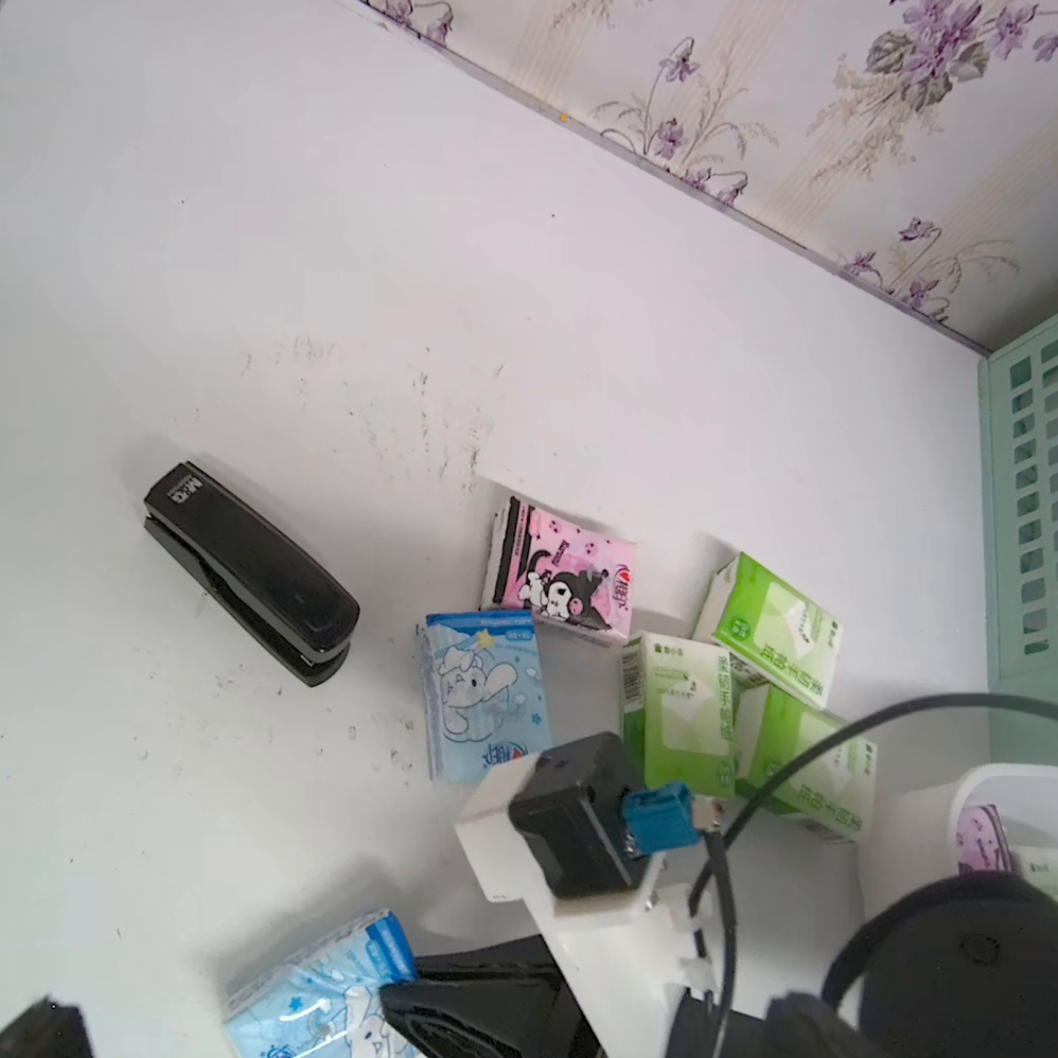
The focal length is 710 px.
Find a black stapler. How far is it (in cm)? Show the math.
Position in the image: (288, 602)
Edges: (159, 480), (345, 656)
Apparent size = √((345 - 159)² + (656 - 480)²) = 256 px
True size ≈ 10.5 cm
Depth = focal length × true size / apparent size = 710 × 10.5 / 256 = 29.1 cm
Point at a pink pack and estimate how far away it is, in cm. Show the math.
Position in the image: (558, 563)
Edges: (492, 550), (630, 591)
Apparent size = √((630 - 492)² + (591 - 550)²) = 144 px
True size ≈ 7.4 cm
Depth = focal length × true size / apparent size = 710 × 7.4 / 144 = 36.5 cm
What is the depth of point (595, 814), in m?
0.178
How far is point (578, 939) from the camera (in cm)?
18.4
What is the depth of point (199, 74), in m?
0.402
